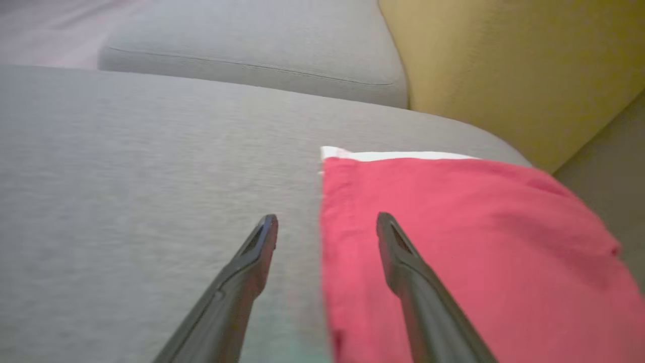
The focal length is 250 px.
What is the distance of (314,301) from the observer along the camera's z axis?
0.128 metres

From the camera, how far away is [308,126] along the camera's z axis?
23.7cm

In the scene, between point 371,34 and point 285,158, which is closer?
point 285,158

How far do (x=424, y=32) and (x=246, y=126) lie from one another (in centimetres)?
42.0

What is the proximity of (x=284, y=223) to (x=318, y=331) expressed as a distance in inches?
2.55

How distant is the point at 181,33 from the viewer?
408 millimetres

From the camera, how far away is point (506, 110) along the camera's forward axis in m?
0.368

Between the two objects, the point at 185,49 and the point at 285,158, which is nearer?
the point at 285,158

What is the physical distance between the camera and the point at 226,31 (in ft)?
1.390

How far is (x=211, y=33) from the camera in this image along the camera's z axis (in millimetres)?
415

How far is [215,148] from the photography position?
0.629 feet

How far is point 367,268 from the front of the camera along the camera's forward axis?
5.26 inches

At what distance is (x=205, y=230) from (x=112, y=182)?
0.239 ft

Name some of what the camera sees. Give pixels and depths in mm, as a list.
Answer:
- red garment [454, 241]: 151 mm

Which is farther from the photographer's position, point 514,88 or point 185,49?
point 185,49

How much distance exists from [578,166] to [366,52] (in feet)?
1.461

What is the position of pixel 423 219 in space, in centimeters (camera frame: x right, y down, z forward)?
(6.5, 1.2, 16.2)

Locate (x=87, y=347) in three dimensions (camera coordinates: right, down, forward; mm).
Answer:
(-100, 62, 100)
